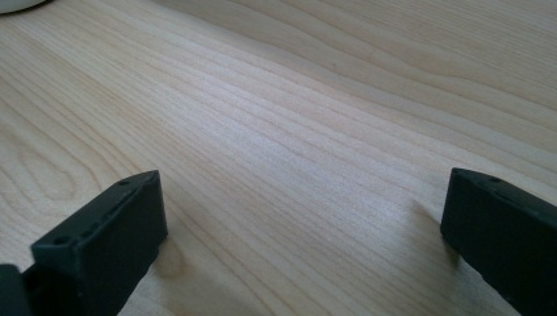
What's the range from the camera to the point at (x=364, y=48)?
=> 13.5 centimetres
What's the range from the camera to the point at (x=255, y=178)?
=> 10.6 centimetres
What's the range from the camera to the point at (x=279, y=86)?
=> 12.4 centimetres
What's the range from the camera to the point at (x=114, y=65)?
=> 13.0 centimetres
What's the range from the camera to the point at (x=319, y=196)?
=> 10.2 centimetres
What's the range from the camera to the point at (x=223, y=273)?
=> 9.1 centimetres
